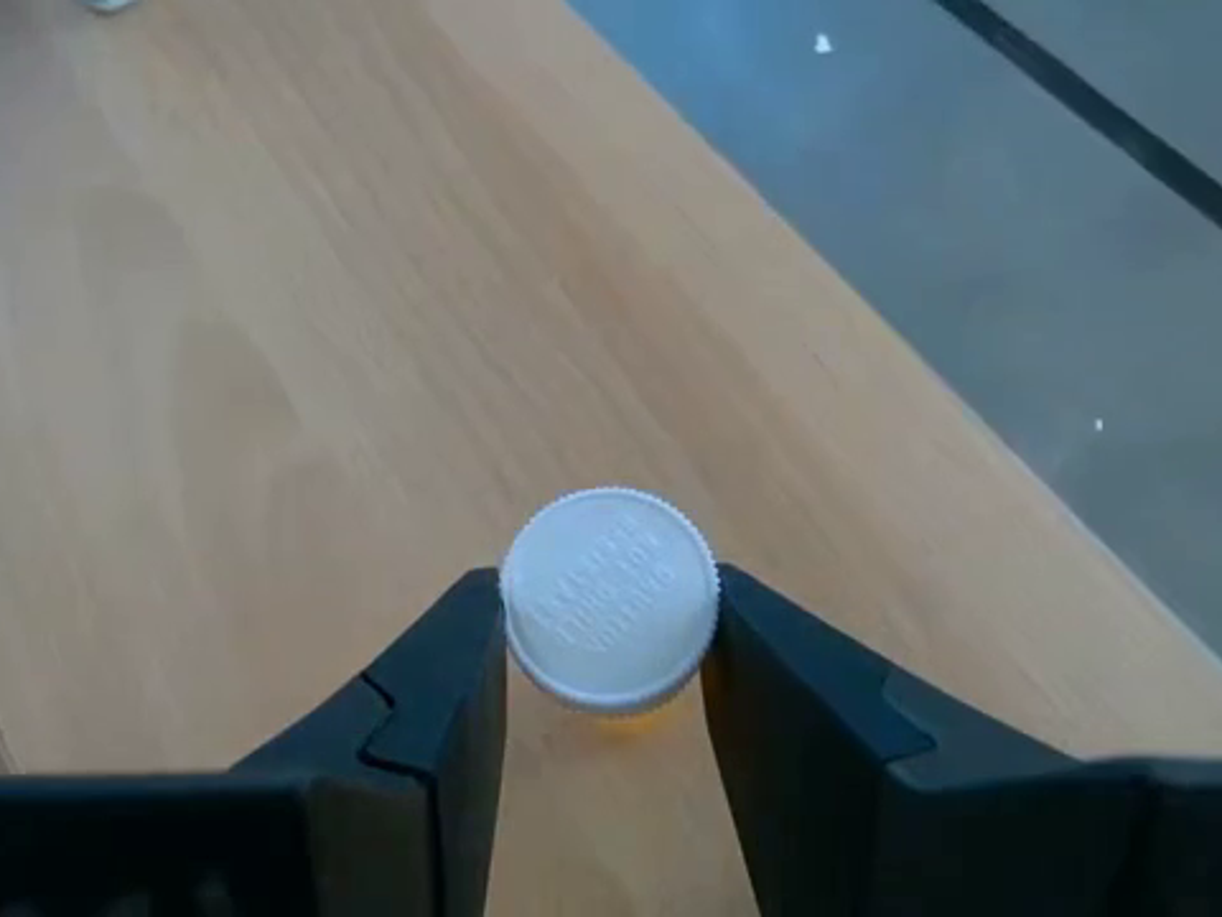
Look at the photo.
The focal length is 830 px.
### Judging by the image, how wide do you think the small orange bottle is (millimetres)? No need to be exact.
25

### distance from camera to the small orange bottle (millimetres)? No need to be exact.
95

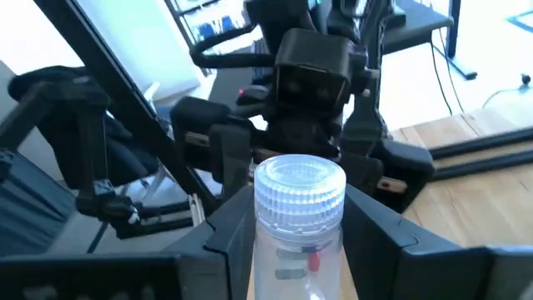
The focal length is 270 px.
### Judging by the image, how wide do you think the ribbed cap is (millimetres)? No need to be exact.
29

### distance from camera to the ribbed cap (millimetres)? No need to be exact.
79

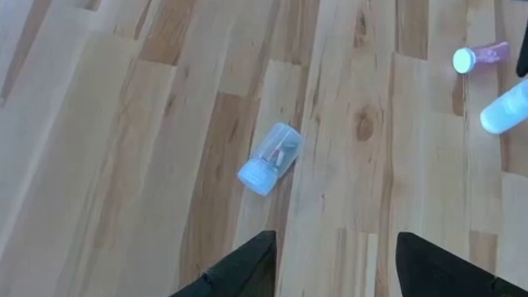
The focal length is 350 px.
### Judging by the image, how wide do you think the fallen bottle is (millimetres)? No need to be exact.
33

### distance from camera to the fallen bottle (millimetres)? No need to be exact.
309

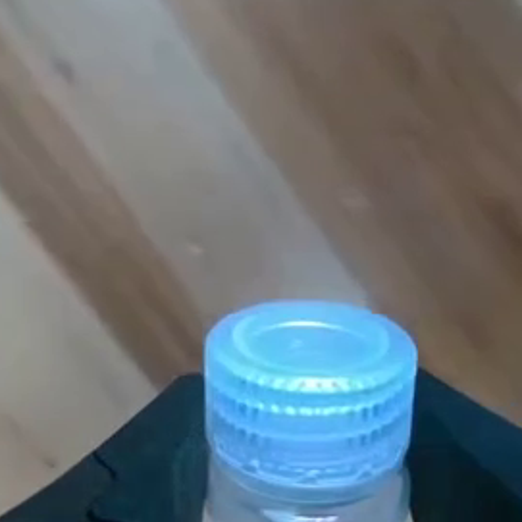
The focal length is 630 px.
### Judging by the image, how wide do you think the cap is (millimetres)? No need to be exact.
28

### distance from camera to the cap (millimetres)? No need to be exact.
80

